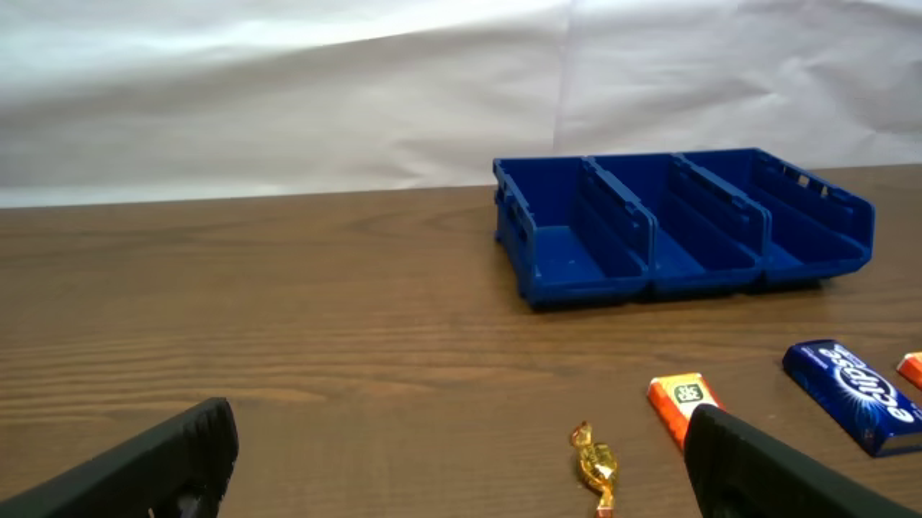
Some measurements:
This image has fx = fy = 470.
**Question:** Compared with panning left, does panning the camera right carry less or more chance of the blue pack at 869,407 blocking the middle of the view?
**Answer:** more

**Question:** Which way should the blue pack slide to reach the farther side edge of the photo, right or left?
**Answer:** left

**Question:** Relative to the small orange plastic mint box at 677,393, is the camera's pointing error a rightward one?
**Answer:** no

